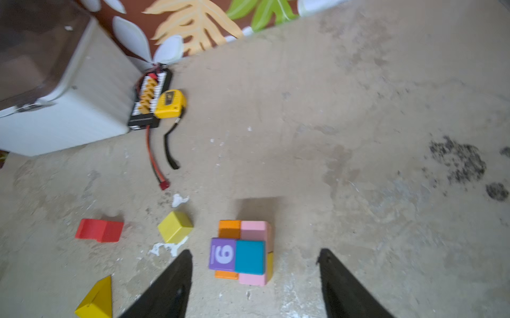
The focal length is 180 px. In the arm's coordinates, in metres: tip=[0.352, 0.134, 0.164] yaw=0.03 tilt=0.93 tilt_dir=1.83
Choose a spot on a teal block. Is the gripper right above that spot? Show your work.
Teal block: at (250, 257)
Where the gripper would land: (287, 251)
Error right in the picture ≈ -0.030 m
Error up in the picture ≈ -0.003 m
Picture right, in the arm's axes = (cos(yaw), sin(yaw)) = (cos(0.03), sin(0.03)) = (1.000, 0.030)
Picture up, in the arm's axes = (-sin(yaw), cos(yaw)) = (-0.030, 1.000)
Move = error right × picture right + error up × picture up = -0.030 × (1.000, 0.030) + (-0.003) × (-0.030, 1.000) = (-0.030, -0.004) m
New position = tip + move = (0.352, 0.134) + (-0.030, -0.004) = (0.322, 0.130) m
Distance to move = √((-0.030)² + (-0.004)²) = 0.030 m
Lined up (within 0.02 m)? 0.030 ≥ 0.02, so no
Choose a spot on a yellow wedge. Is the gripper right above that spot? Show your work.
Yellow wedge: at (96, 301)
Where the gripper would land: (287, 251)
Error right in the picture ≈ -0.268 m
Error up in the picture ≈ -0.058 m
Picture right, in the arm's axes = (cos(yaw), sin(yaw)) = (cos(0.03), sin(0.03)) = (1.000, 0.030)
Picture up, in the arm's axes = (-sin(yaw), cos(yaw)) = (-0.030, 1.000)
Move = error right × picture right + error up × picture up = -0.268 × (1.000, 0.030) + (-0.058) × (-0.030, 1.000) = (-0.266, -0.066) m
New position = tip + move = (0.352, 0.134) + (-0.266, -0.066) = (0.086, 0.068) m
Distance to move = √((-0.266)² + (-0.066)²) = 0.274 m
Lined up (within 0.02 m)? 0.274 ≥ 0.02, so no
